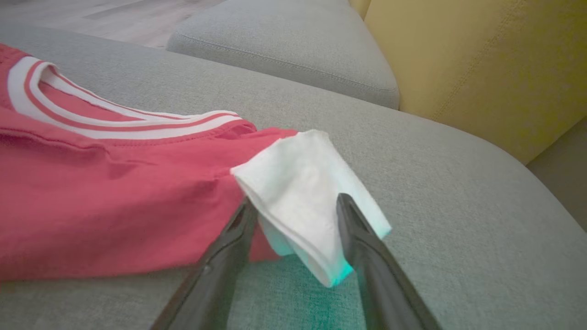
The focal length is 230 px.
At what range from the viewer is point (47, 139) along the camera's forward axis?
0.106 meters

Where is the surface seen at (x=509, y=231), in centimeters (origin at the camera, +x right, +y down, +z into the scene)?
(19.3, 4.3, 19.6)

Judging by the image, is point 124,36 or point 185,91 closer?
point 185,91

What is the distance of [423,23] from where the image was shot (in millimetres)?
565

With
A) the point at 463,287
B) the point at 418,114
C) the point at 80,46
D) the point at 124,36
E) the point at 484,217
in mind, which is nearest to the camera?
the point at 463,287

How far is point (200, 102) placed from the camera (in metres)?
0.209

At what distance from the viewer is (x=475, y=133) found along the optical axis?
18.38 inches

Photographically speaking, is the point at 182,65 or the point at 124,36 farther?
the point at 124,36

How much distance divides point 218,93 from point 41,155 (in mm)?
152

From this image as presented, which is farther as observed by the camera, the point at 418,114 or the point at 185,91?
the point at 418,114

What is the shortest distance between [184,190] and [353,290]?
0.105m

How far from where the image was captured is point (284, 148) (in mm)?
112

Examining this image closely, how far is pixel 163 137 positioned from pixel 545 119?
659mm

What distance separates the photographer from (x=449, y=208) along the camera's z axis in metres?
0.194

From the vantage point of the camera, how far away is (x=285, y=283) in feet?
0.396

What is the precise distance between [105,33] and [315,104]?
5.082 feet

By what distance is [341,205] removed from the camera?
97mm

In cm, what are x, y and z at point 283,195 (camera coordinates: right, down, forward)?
(-0.5, 0.6, 10.2)

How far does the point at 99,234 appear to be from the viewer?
94 millimetres

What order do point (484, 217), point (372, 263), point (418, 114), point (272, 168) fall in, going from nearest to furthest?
point (372, 263) < point (272, 168) < point (484, 217) < point (418, 114)

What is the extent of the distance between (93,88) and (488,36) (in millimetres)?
565

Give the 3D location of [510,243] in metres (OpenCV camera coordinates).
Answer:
(0.185, 0.051, 0.186)

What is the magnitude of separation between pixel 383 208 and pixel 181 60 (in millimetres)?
289
